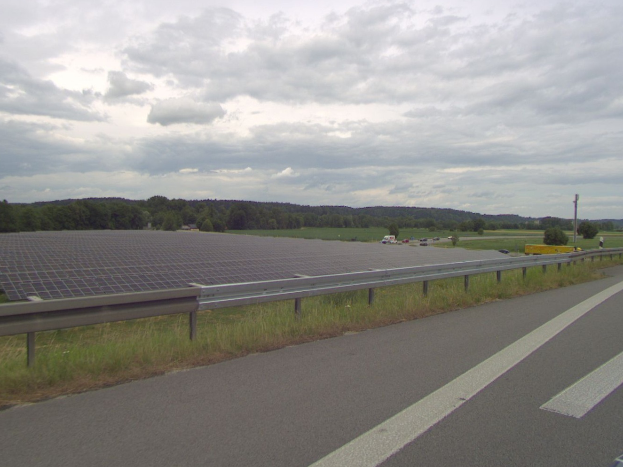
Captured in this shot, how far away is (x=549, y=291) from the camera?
12.0m

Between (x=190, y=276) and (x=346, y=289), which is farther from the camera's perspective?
(x=190, y=276)

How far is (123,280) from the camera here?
5529cm

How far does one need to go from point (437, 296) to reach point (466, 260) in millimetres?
1406

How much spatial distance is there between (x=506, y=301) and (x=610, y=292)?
382cm

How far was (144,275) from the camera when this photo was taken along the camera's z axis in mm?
58436

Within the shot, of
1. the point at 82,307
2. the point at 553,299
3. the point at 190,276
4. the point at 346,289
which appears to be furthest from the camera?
the point at 190,276

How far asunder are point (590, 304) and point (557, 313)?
1773 mm

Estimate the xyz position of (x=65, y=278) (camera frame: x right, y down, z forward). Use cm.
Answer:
(-3205, 574, 5745)

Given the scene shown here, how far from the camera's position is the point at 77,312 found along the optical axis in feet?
159

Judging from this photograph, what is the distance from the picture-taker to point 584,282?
14568 millimetres

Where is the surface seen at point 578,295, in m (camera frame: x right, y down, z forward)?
(6.01, 1.36, 11.49)

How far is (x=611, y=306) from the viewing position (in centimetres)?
1009

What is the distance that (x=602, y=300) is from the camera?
35.1 feet

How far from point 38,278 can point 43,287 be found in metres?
9.02

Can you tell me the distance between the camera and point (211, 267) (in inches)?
2987

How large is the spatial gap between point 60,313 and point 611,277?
4912 cm

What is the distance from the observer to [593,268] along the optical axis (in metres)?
20.1

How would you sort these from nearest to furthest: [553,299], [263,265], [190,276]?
[553,299], [190,276], [263,265]

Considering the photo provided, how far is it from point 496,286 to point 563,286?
6.79 ft

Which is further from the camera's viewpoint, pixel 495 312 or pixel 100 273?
pixel 100 273

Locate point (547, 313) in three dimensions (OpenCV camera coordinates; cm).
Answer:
(415, 137, 892)

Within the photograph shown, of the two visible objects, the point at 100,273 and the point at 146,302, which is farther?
the point at 100,273
